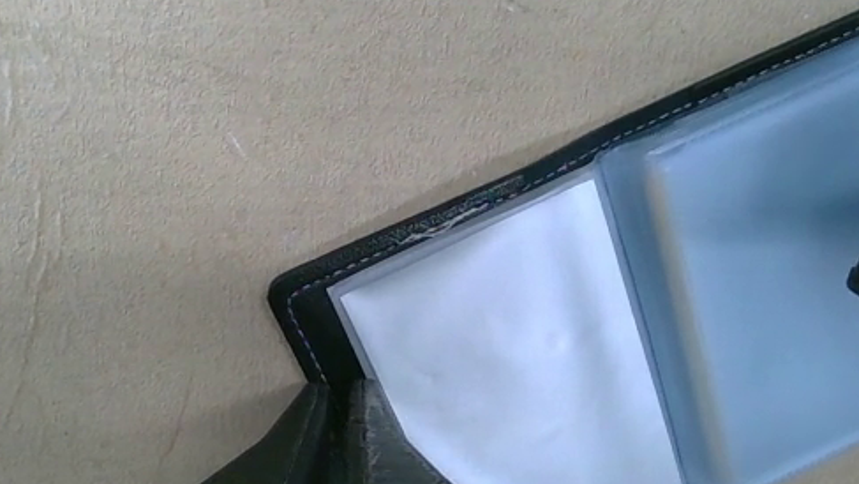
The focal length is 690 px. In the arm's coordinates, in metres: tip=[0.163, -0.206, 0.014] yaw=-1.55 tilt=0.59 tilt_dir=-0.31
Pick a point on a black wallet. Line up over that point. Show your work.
Black wallet: at (510, 363)
Going straight down, the gripper lands at: (336, 386)
Gap right in the image ≈ 0.038 m
Gap up in the image ≈ 0.006 m
Image right, in the arm's axes = (cos(yaw), sin(yaw)) = (cos(-1.55), sin(-1.55)) = (0.021, -1.000)
Image up, in the arm's axes = (-sin(yaw), cos(yaw)) = (1.000, 0.021)
Move = gap right × image right + gap up × image up = 0.038 × (0.021, -1.000) + 0.006 × (1.000, 0.021) = (0.007, -0.038) m
New position = tip + move = (0.163, -0.206) + (0.007, -0.038) = (0.170, -0.244) m
Distance to move = √(0.007² + (-0.038)²) = 0.039 m
Already lined up (within 0.02 m)? 0.039 ≥ 0.02, so no
